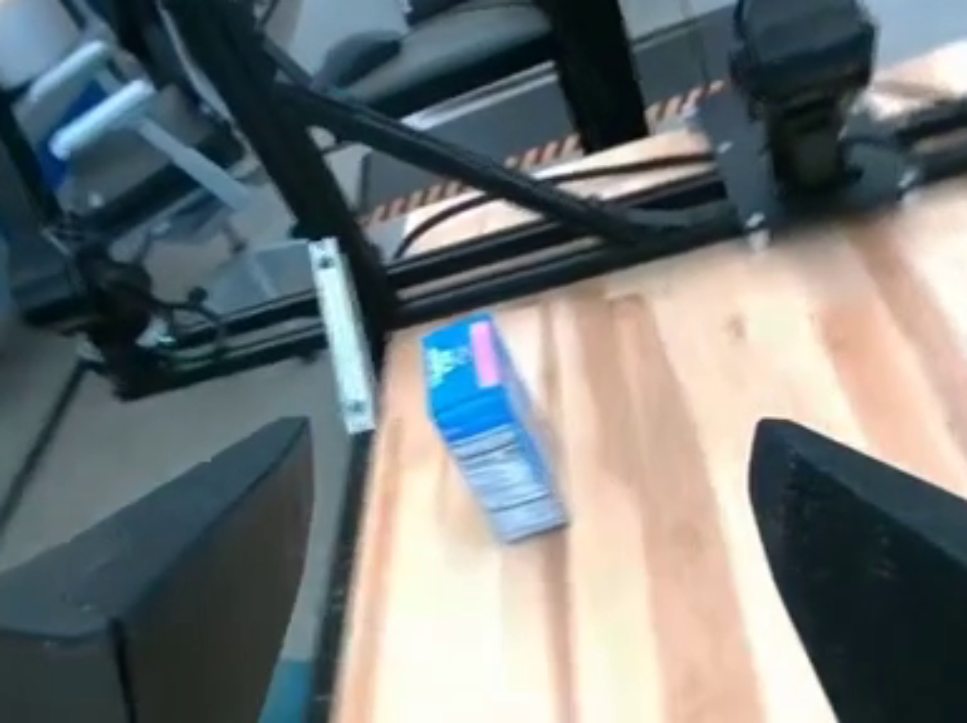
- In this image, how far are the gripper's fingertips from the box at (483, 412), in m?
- 0.325 meters
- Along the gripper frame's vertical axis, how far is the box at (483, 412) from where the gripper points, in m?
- 0.144 meters down
